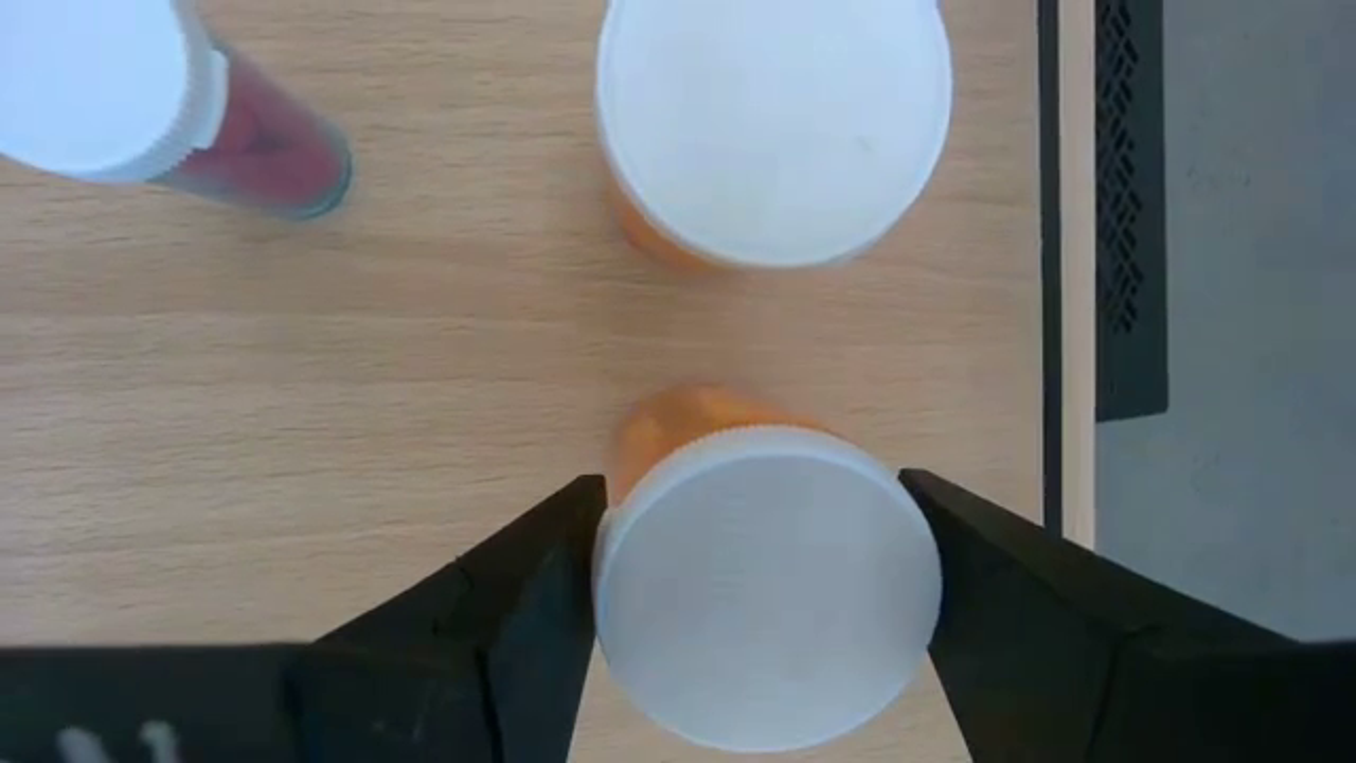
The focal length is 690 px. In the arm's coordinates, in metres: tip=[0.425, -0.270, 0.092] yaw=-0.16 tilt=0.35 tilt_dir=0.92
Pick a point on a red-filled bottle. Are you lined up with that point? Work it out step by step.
Red-filled bottle: at (162, 107)
Going straight down, the gripper lands at: (752, 501)
Gap right in the image ≈ -0.075 m
Gap up in the image ≈ 0.052 m
Image right, in the arm's axes = (cos(yaw), sin(yaw)) = (cos(-0.16), sin(-0.16)) = (0.987, -0.159)
Image up, in the arm's axes = (-sin(yaw), cos(yaw)) = (0.159, 0.987)
Move = gap right · image right + gap up · image up = -0.075 · (0.987, -0.159) + 0.052 · (0.159, 0.987) = (-0.066, 0.063) m
Goal = tip + move = (0.425, -0.270) + (-0.066, 0.063) = (0.359, -0.207) m
Length of the move = √((-0.066)² + 0.063²) = 0.091 m
Lined up (within 0.02 m)? 0.091 ≥ 0.02, so no
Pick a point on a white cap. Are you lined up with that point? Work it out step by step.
White cap: at (768, 590)
Going straight down, the gripper lands at: (752, 501)
Gap right in the image ≈ -0.006 m (as if seen from straight overhead; perspective puts the point's pixel right of the landing spot)
Gap up in the image ≈ -0.004 m
Image right, in the arm's axes = (cos(yaw), sin(yaw)) = (cos(-0.16), sin(-0.16)) = (0.987, -0.159)
Image up, in the arm's axes = (-sin(yaw), cos(yaw)) = (0.159, 0.987)
Move = gap right · image right + gap up · image up = -0.006 · (0.987, -0.159) + (-0.004) · (0.159, 0.987) = (-0.007, -0.003) m
Goal = tip + move = (0.425, -0.270) + (-0.007, -0.003) = (0.418, -0.273) m
Length of the move = √((-0.007)² + (-0.003)²) = 0.008 m
Lined up (within 0.02 m)? 0.008 < 0.02, so yes
